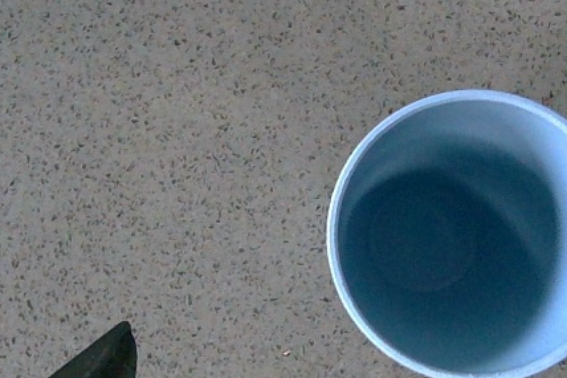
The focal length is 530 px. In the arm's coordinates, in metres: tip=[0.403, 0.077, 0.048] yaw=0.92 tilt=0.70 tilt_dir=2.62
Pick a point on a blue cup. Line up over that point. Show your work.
Blue cup: at (477, 228)
Spot straight below the gripper: (344, 329)
Offset right in the image ≈ 0.059 m
Offset up in the image ≈ 0.045 m
Image right, in the arm's axes = (cos(yaw), sin(yaw)) = (cos(0.92), sin(0.92)) = (0.606, 0.796)
Image up, in the arm's axes = (-sin(yaw), cos(yaw)) = (-0.796, 0.606)
Move = offset right × image right + offset up × image up = 0.059 × (0.606, 0.796) + 0.045 × (-0.796, 0.606) = (0.000, 0.074) m
Target = tip + move = (0.403, 0.077) + (0.000, 0.074) = (0.403, 0.151) m
Distance to move = √(0.000² + 0.074²) = 0.074 m
Already lined up (within 0.02 m)? 0.074 ≥ 0.02, so no
